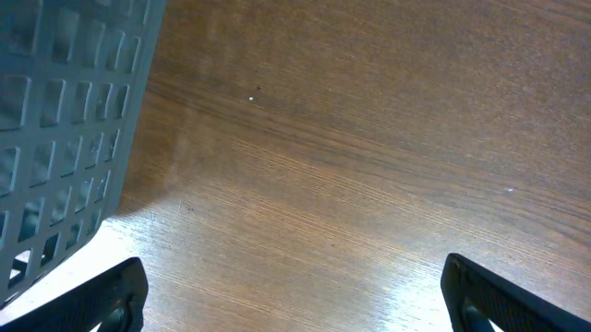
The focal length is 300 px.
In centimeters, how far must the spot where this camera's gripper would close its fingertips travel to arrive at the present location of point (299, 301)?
23.5

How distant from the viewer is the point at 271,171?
11.17 inches

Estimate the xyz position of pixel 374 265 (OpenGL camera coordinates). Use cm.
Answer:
(7.6, -9.6, -29.2)

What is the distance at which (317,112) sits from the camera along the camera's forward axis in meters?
0.270

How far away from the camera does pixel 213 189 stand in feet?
0.959

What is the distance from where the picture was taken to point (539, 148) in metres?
0.258

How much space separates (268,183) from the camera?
0.939ft

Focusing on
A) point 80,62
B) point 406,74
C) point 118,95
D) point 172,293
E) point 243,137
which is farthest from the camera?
point 172,293

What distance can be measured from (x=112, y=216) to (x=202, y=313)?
0.457 feet

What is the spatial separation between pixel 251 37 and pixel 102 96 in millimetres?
129

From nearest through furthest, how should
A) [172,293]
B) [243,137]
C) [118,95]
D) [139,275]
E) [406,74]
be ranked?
[139,275], [118,95], [406,74], [243,137], [172,293]

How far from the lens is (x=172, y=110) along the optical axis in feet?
0.923

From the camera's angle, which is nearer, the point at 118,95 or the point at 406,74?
the point at 118,95

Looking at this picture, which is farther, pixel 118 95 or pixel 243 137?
pixel 243 137

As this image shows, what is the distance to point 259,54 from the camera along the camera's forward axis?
0.266 meters

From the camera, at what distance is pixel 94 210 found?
249mm

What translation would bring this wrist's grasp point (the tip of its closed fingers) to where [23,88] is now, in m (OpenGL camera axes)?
(-0.129, 0.071, -0.046)

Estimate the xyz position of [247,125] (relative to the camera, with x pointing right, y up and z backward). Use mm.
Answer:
(-46, 38, -278)

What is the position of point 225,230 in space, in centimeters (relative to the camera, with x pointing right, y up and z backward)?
(-7.1, -6.3, -29.9)

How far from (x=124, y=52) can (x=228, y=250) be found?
19.7 centimetres

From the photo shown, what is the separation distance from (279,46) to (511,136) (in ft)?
0.713

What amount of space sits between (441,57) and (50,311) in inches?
11.28

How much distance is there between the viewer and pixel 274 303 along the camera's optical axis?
309 millimetres

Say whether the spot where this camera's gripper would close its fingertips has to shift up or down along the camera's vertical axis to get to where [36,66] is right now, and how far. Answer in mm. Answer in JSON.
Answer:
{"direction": "up", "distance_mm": 82}

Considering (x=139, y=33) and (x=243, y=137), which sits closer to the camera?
(x=139, y=33)

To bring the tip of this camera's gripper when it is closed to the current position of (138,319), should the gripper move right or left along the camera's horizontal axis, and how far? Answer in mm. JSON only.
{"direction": "left", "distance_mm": 49}

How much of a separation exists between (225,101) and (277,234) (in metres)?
0.136
